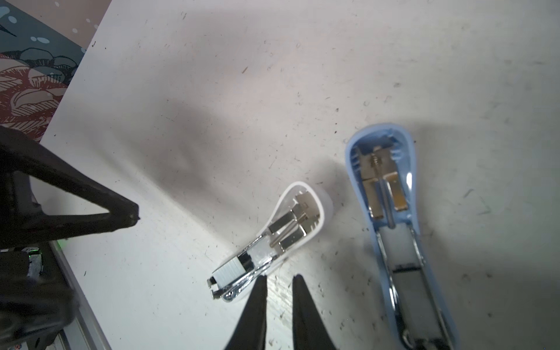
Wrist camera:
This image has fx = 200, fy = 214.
Left or right in the image: which way should the blue stapler at (x=394, y=242) be moved to line up with the gripper?
left
Which sideways direction should the gripper take to line up with the staples at (x=230, y=270)?
left
Based on this camera view, which vertical direction (down or up) decreases the gripper's distance from the blue stapler at (x=394, y=242)?
up
